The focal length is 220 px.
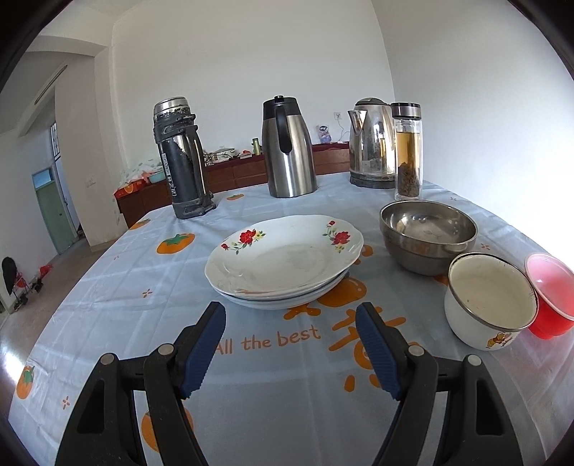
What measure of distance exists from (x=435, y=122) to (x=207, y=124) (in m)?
2.494

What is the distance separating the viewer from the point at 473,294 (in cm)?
17.8

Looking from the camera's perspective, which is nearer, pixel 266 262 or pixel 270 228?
pixel 266 262

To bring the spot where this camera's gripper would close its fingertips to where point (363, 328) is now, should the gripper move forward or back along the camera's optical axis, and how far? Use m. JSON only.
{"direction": "back", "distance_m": 0.030}

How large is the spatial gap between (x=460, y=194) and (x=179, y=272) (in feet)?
7.037

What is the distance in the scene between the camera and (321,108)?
2.173 m

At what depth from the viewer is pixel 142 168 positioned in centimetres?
215.1

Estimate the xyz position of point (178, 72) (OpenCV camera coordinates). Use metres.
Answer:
(-1.348, -2.129, 1.794)

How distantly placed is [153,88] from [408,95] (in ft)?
10.117

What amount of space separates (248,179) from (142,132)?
1.692 meters

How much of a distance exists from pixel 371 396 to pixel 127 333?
274mm

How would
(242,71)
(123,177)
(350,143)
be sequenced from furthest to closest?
(123,177)
(242,71)
(350,143)

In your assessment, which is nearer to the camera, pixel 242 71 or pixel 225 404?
pixel 225 404

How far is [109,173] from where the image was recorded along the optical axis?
2.269 meters

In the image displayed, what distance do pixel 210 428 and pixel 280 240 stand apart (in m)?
0.247

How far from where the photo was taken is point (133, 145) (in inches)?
85.87

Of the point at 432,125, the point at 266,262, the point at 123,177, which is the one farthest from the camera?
the point at 123,177

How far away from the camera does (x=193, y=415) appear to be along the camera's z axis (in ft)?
0.407

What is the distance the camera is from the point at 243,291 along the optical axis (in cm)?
19.0

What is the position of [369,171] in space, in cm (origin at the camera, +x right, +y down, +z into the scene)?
(21.4, -20.3, 53.9)

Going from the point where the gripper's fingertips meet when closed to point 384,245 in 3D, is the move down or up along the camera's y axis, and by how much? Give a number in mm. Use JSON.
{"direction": "up", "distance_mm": 37}

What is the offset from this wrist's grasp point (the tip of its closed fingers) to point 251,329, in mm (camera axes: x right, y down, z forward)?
(-37, 47, 75)

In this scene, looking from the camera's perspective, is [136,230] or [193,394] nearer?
[193,394]

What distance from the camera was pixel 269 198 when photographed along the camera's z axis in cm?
57.0

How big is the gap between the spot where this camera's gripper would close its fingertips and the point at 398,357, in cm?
7.5

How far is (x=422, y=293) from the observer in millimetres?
205

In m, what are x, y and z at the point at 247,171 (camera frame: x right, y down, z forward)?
(-0.429, -0.768, 2.135)
